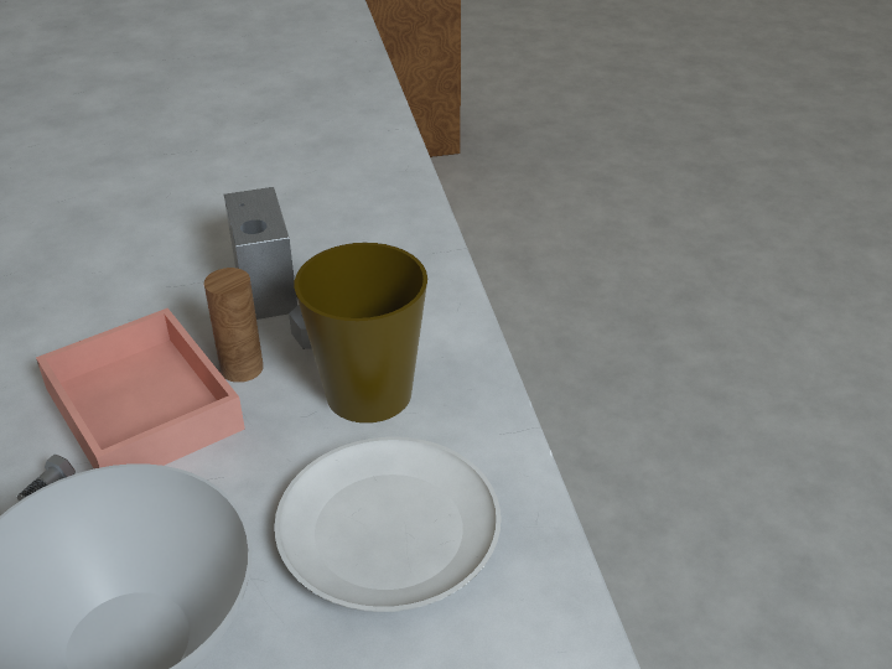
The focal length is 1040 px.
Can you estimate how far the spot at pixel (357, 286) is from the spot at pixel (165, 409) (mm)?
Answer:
164
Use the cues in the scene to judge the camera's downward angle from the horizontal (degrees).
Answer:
39
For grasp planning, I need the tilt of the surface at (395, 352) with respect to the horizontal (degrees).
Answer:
82
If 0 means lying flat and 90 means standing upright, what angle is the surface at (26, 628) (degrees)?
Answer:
52
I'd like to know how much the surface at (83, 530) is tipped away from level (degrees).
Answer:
56
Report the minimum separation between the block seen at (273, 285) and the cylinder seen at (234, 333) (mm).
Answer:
42
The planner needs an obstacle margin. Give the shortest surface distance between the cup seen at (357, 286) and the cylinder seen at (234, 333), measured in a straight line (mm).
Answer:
44
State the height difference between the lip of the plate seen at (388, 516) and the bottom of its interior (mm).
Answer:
12
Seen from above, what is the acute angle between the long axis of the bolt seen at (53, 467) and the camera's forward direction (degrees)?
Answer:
29
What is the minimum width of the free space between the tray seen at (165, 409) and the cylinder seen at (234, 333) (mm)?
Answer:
12
